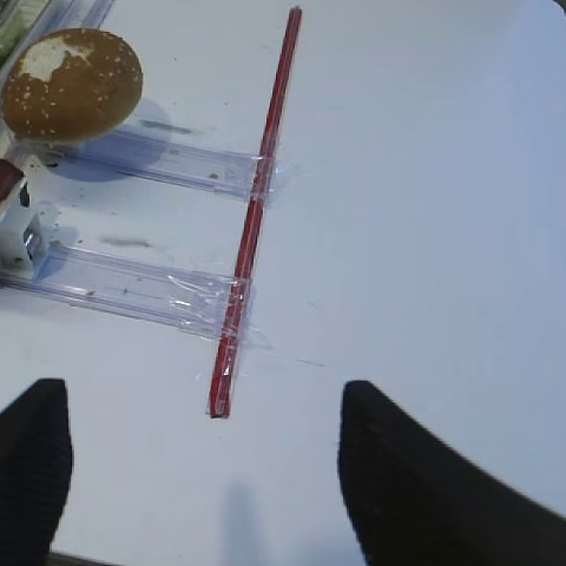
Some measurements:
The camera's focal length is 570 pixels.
By how much, and which way, is the red rod off to the side of the gripper? Report lengths in cm.
Answer:
right by 0.8
What forward advance puts the fingertips level with the red rod? Report lengths in cm. Number only.
Answer:
15.6
